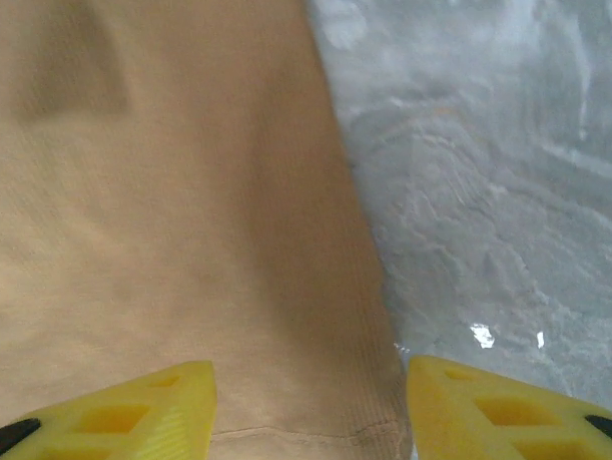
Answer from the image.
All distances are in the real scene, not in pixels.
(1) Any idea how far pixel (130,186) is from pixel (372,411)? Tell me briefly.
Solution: The 3D distance between pixel (130,186) and pixel (372,411) comes to 4.0 inches.
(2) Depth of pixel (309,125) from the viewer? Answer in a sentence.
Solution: Seen from the camera, pixel (309,125) lies at a depth of 4.4 inches.
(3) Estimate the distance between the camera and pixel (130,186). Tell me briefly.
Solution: Judging by eye, pixel (130,186) is 4.8 inches from the camera.
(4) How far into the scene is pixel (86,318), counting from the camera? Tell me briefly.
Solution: In camera coordinates, pixel (86,318) has a depth of 5.2 inches.
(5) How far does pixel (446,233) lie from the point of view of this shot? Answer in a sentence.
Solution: From where the picture was taken, pixel (446,233) is about 4.4 inches away.
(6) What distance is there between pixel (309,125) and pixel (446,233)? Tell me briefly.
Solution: The straight-line distance between pixel (309,125) and pixel (446,233) is 2.0 inches.
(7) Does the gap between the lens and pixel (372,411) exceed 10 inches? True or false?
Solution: false
